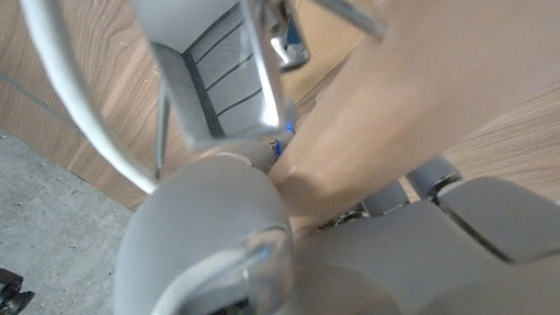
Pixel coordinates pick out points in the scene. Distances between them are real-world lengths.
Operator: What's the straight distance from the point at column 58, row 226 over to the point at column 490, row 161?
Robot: About 98 centimeters.
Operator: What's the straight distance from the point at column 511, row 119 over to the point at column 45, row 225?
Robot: About 100 centimeters.
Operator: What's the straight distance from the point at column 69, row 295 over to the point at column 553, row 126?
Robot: About 99 centimeters.
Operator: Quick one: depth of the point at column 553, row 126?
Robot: About 26 centimeters.
